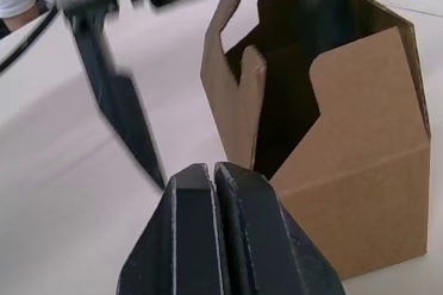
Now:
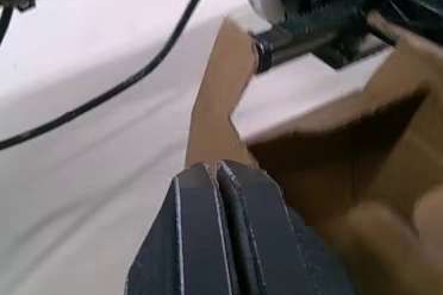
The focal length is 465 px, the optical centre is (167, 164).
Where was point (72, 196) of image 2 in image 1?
[60, 211]
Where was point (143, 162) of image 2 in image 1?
[113, 169]
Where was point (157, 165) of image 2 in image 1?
[126, 168]
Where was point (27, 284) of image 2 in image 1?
[42, 286]
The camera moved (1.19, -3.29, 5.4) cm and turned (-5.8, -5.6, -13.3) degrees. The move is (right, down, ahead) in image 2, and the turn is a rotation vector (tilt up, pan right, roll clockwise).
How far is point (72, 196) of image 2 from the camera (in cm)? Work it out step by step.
Match in image 1: (60, 211)
Lens distortion: small
Without the rotation = (60, 211) rotated by (5.8, 5.6, 13.3) degrees = (104, 144)
Disparity in y = 144 - 196 = -52 px
Pixels from centre = 144 - 164 = -20 px
Depth = (focal length * move down - pixels from centre * move ahead) / disparity = (465 * (-3.29) - (-20) * 5.4) / (-52) = (-1529.85 - (-108)) / (-52) = -1421.85 / (-52) = 27.3 cm
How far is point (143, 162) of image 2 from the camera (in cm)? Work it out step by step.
Match in image 1: (113, 169)
Lens distortion: small
Without the rotation = (113, 169) rotated by (5.8, 5.6, 13.3) degrees = (164, 115)
Disparity in y = 115 - 162 = -47 px
Pixels from centre = 115 - 164 = -49 px
Depth = (focal length * move down - pixels from centre * move ahead) / disparity = (465 * (-3.29) - (-49) * 5.4) / (-47) = (-1529.85 - (-264.6)) / (-47) = -1265.25 / (-47) = 26.9 cm
